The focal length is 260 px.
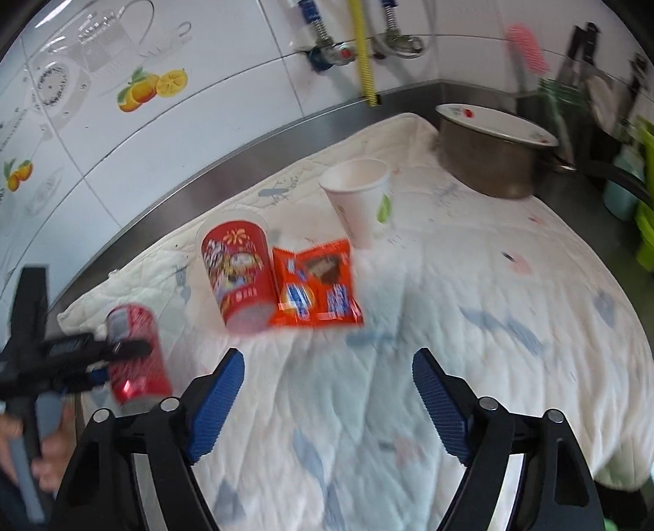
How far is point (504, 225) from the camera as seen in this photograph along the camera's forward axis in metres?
0.27

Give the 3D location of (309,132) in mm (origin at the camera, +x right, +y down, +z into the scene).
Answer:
(-26, -203, 362)

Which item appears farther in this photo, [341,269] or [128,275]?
[128,275]

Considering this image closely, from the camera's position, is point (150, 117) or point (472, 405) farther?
point (150, 117)

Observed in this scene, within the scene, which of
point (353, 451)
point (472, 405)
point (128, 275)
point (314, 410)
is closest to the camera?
point (472, 405)

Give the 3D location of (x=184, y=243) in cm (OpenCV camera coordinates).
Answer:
(-20.8, -3.4, 34.5)

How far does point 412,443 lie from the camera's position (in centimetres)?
15.3

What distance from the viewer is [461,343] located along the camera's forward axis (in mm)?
195

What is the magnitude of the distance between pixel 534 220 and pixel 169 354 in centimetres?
49.3

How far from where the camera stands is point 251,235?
27.0cm

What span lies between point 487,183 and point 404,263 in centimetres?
17.7

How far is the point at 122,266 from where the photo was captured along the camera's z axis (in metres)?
0.31

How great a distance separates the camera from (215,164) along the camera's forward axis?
329mm

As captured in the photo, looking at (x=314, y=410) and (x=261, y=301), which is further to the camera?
(x=261, y=301)

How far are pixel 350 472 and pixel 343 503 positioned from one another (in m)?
0.03

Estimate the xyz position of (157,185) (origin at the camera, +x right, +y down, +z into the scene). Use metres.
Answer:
(-0.244, -0.121, 0.311)

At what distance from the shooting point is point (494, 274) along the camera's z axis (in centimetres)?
22.8

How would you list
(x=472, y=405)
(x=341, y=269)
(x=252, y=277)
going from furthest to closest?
(x=341, y=269) > (x=252, y=277) > (x=472, y=405)

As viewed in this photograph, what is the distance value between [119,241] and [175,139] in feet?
0.55

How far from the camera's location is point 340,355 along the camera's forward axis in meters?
0.22

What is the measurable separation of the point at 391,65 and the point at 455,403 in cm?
51.1

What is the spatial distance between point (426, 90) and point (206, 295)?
528mm

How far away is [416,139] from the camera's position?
1.380 feet
